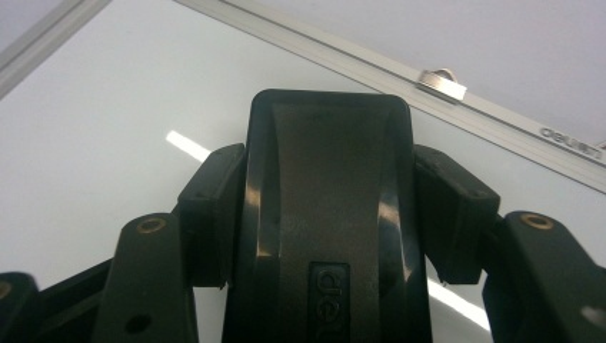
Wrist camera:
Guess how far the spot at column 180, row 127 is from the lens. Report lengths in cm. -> 12.7
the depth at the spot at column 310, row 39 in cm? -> 14.2
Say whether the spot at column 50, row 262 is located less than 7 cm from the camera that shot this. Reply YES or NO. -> NO
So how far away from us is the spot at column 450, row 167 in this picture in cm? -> 8.2
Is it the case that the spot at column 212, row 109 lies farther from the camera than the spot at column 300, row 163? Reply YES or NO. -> YES
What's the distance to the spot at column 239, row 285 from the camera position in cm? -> 7.3
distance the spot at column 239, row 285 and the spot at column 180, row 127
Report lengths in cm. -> 7.8
